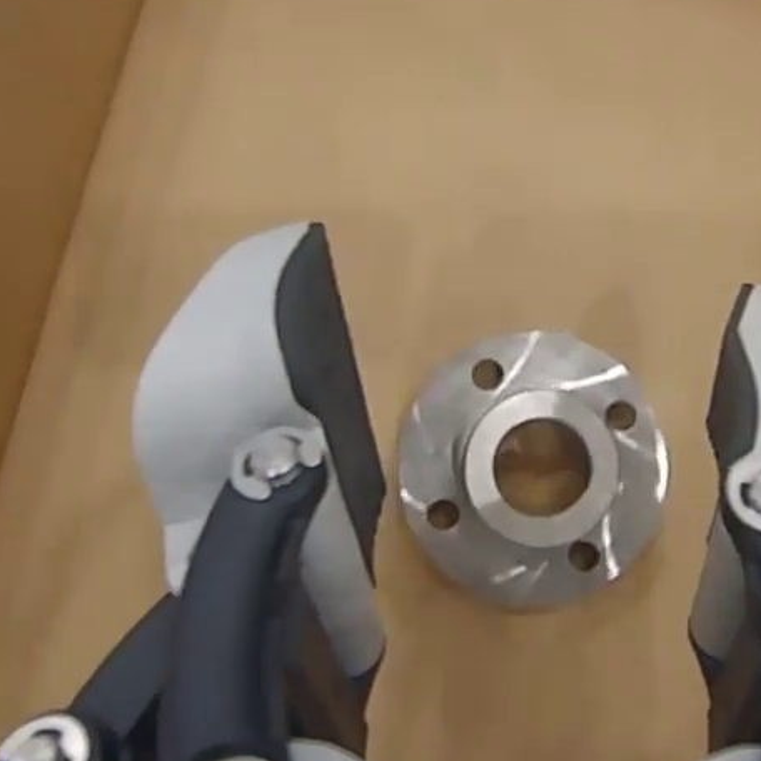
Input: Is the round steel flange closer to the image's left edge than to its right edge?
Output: no
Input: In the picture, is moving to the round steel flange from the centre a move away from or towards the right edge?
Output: towards
